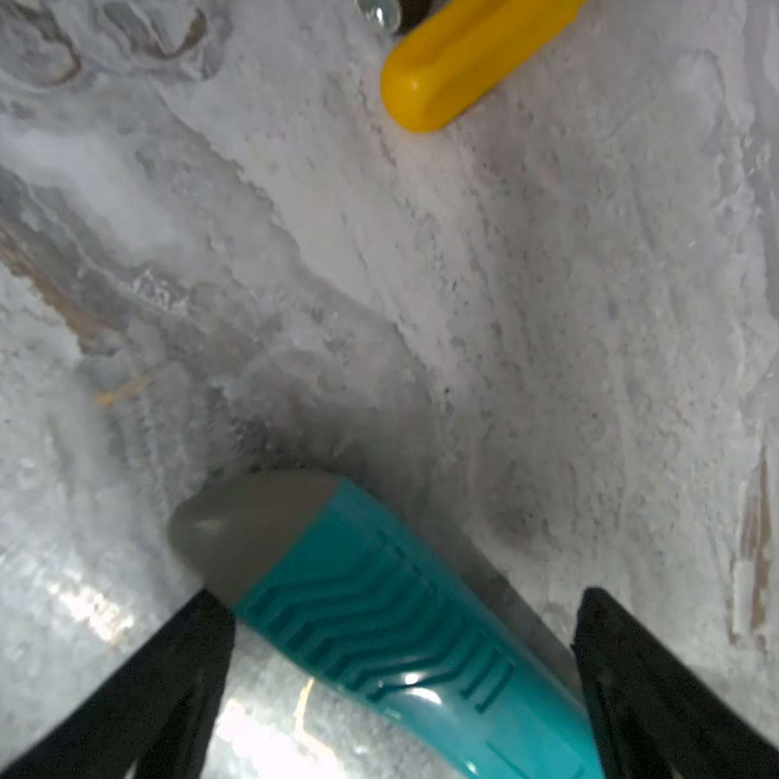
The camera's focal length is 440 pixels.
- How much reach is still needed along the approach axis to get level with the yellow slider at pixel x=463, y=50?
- 4.7 centimeters.
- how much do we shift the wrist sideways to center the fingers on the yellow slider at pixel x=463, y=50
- 1.2 centimeters right.
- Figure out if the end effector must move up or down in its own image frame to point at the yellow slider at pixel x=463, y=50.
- Up.
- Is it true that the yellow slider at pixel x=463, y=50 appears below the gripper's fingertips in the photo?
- No.
